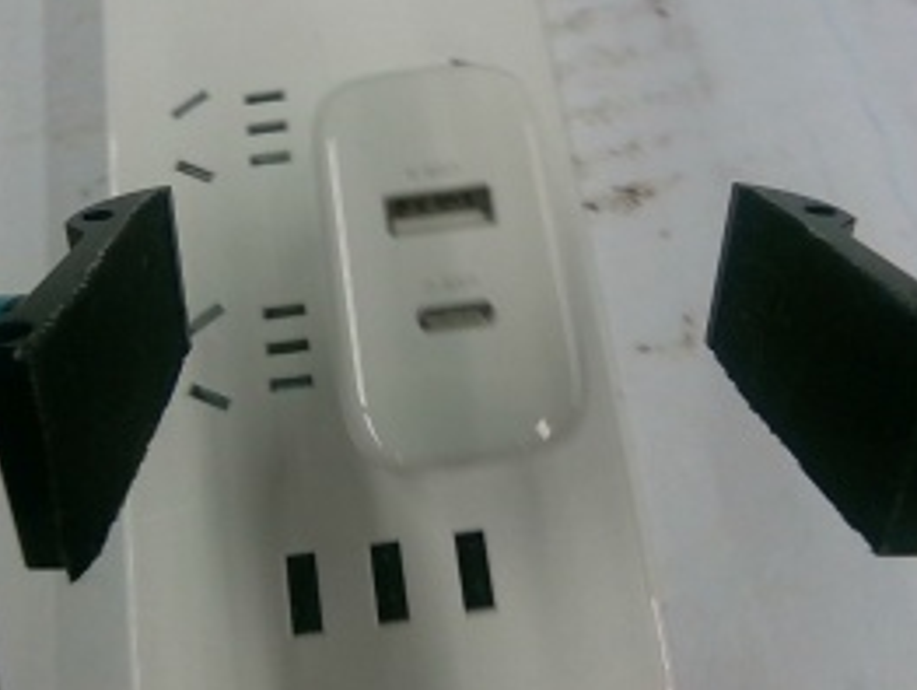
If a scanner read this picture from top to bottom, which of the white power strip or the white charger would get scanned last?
The white charger
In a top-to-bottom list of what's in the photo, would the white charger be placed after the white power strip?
Yes
